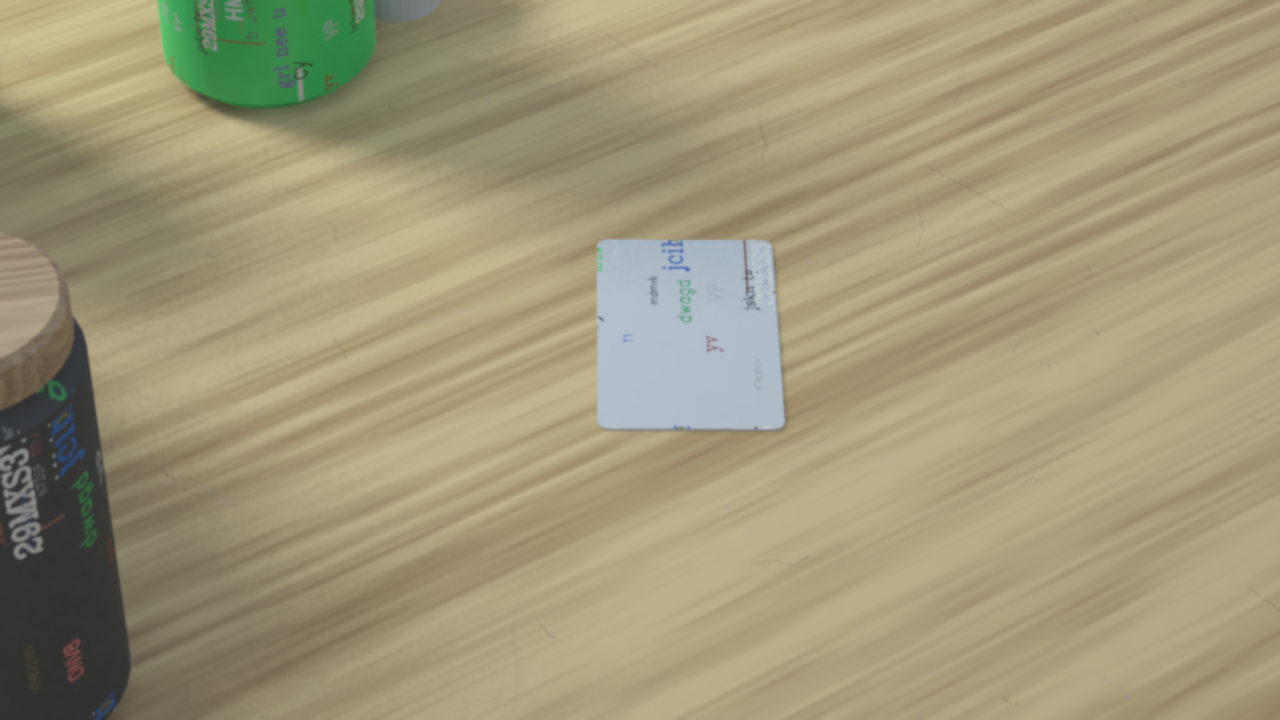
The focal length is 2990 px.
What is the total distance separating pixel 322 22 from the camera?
0.95m

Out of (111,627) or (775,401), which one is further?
(775,401)

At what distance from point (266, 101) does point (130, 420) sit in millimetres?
147

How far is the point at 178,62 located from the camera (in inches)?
38.15

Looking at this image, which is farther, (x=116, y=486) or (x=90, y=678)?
(x=116, y=486)

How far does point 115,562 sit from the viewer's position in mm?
753

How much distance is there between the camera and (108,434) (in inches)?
33.69

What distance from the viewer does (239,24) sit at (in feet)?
3.10

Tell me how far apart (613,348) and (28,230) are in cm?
18.9

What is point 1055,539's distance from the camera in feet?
2.72

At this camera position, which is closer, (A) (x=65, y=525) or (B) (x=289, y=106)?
(A) (x=65, y=525)

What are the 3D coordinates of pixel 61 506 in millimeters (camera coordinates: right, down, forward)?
(-138, 35, 712)

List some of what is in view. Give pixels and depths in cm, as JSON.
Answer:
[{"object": "card", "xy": [687, 336], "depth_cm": 89.1}]

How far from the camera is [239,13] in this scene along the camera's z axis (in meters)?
0.94

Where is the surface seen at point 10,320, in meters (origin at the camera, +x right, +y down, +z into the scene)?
(-0.145, -0.009, 0.688)

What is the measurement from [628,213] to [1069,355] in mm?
146

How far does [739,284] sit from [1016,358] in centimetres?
8.7

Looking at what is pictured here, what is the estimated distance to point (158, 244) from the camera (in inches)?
36.24
